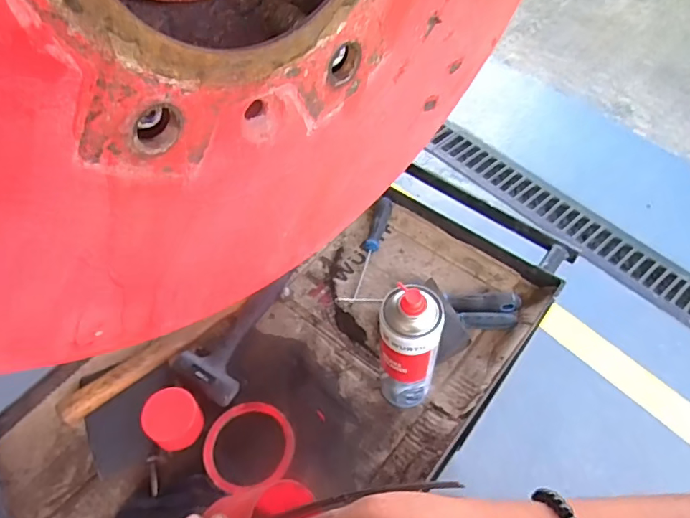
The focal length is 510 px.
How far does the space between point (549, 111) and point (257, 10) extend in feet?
7.07

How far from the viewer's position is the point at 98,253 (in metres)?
0.15

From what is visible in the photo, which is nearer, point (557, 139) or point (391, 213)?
point (391, 213)

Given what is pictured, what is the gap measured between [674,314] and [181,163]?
1.78m

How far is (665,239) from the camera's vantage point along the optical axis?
191.5 centimetres

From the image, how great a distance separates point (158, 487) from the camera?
60.8 cm

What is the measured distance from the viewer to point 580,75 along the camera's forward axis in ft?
7.30

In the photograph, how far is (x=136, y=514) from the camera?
0.59m

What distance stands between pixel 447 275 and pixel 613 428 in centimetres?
91.7

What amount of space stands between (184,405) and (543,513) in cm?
47.9

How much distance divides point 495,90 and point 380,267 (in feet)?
5.26

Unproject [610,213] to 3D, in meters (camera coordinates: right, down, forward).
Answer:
(1.022, -0.176, 1.960)

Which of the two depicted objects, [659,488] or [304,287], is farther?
[659,488]

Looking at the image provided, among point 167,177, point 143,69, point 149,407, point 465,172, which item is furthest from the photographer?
point 465,172

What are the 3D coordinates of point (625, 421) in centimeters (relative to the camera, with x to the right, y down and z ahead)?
(75.7, 43.8, 137.0)

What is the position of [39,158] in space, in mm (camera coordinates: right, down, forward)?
(-72, -24, 120)

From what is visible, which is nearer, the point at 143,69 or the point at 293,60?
the point at 143,69

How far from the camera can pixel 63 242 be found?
0.465 ft

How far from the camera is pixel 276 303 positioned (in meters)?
0.75

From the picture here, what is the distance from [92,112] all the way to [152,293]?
0.08 m

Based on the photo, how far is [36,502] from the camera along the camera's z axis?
2.004ft

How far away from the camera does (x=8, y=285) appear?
0.14 m

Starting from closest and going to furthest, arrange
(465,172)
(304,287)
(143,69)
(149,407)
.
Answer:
(143,69), (149,407), (304,287), (465,172)
